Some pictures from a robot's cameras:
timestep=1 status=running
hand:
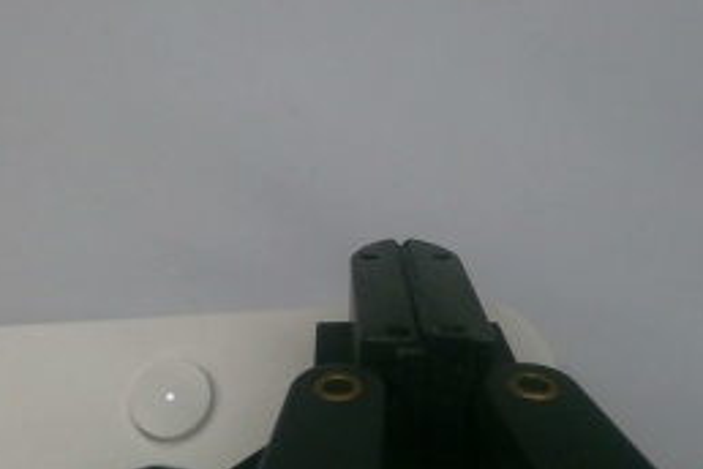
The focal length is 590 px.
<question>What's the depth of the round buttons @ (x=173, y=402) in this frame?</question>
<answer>10.6 cm</answer>
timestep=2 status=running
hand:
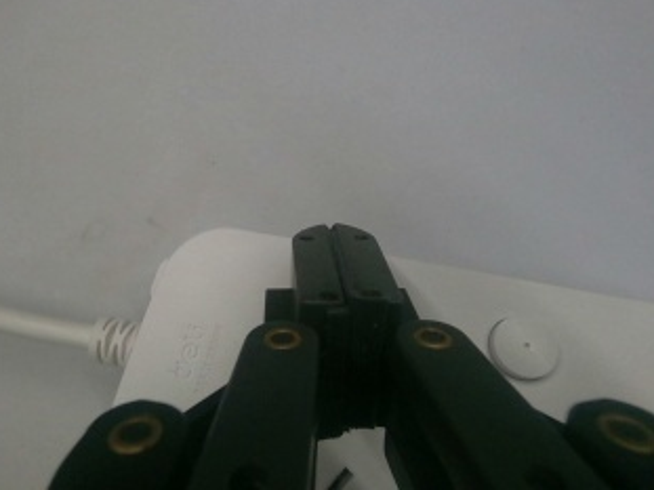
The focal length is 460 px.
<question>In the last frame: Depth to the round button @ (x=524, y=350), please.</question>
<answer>10.2 cm</answer>
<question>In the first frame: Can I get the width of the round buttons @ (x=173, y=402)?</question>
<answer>1.5 cm</answer>
